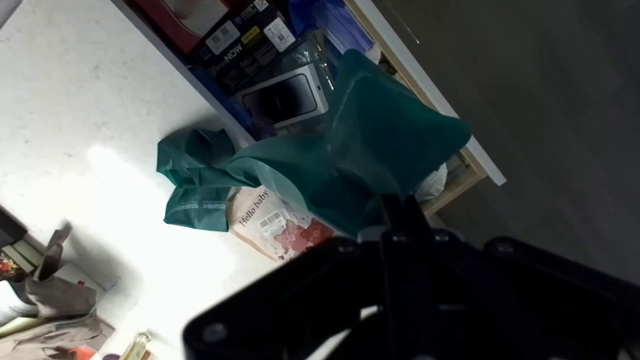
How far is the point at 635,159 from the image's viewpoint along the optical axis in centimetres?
161.6

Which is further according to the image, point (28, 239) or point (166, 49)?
point (28, 239)

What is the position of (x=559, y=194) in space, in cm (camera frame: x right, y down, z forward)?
(105.4, 6.3, 167.7)

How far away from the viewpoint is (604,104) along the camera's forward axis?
5.040 ft

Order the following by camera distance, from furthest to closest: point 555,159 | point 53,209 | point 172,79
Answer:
point 555,159
point 53,209
point 172,79

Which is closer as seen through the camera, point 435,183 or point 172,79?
point 172,79

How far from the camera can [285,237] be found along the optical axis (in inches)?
27.84

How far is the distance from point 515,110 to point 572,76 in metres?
0.239

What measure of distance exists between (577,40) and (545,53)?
121 mm

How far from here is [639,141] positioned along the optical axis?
1590 mm

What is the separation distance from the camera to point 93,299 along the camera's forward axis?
0.761 m

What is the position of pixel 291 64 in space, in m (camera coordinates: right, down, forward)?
(-0.056, -0.225, 0.747)

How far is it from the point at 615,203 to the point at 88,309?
199.5 cm

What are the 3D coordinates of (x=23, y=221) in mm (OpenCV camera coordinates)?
(-578, 81, 761)

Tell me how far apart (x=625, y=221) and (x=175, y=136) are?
1.956 m

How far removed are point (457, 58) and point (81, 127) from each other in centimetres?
132.0

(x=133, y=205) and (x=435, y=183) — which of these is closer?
(x=133, y=205)

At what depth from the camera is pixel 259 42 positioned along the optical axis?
2.399 ft

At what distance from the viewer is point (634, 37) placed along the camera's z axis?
145.0 centimetres

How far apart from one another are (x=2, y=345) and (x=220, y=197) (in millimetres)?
449

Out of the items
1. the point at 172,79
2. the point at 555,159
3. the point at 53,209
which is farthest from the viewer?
the point at 555,159

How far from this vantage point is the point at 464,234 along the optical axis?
5.825 feet

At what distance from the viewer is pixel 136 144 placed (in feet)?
2.260
